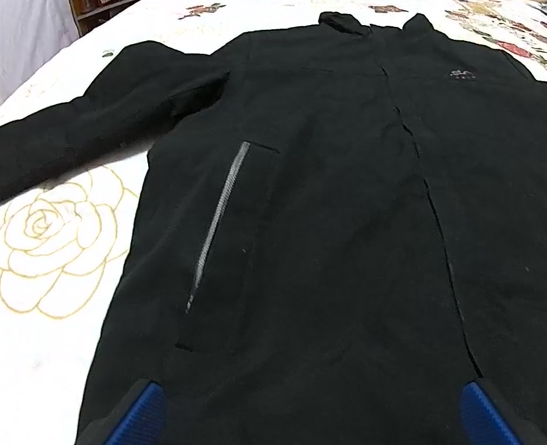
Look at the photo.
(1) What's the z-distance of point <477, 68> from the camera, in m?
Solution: 0.432 metres.
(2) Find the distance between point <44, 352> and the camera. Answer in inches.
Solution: 8.9 inches.
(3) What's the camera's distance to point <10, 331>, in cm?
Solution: 23.7 centimetres.
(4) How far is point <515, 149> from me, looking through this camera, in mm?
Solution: 287 millimetres.
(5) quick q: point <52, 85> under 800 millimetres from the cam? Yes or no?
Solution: Yes.
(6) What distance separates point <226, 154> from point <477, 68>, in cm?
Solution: 39.9 centimetres.
